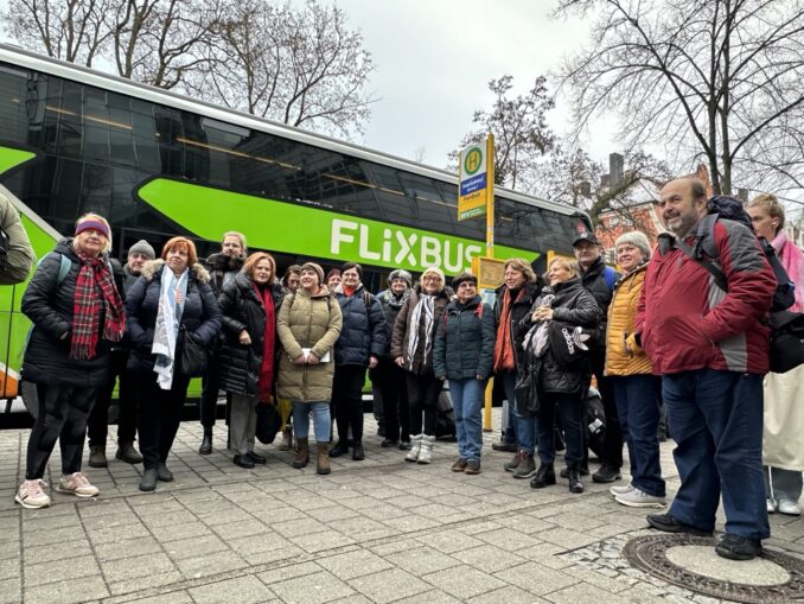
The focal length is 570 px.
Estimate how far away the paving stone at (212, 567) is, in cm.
286.9
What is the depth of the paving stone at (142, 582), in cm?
263.9
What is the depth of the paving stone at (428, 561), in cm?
295.3
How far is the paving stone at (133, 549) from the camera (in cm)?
306.4
